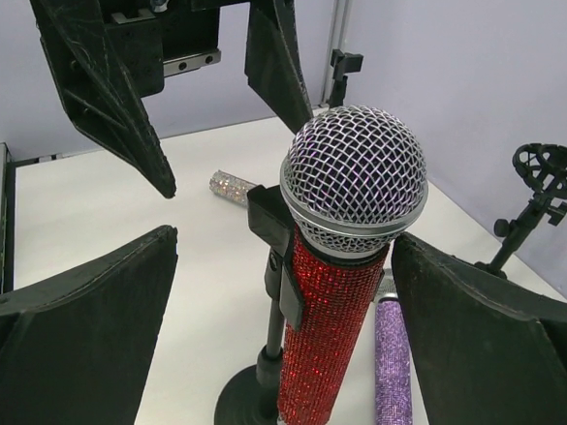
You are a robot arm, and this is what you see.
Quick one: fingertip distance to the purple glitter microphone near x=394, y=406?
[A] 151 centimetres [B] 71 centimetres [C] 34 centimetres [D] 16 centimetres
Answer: [C] 34 centimetres
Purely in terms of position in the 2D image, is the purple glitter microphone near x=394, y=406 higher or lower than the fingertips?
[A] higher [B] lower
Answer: [B] lower
